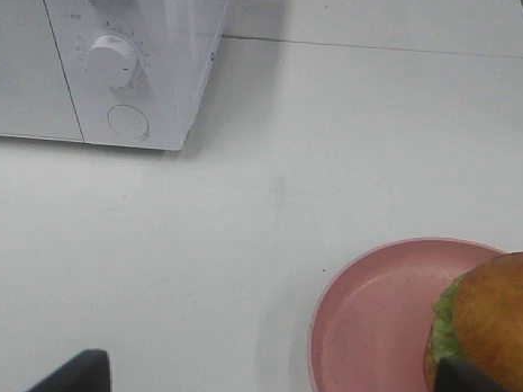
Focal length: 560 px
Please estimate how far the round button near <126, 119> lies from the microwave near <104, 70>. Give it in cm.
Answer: 5.6
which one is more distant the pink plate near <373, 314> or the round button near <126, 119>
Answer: round button
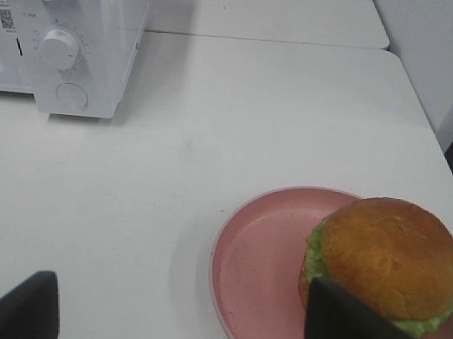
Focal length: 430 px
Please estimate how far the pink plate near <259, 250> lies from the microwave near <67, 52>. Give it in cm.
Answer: 26.9
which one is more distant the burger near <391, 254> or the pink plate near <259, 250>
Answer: pink plate
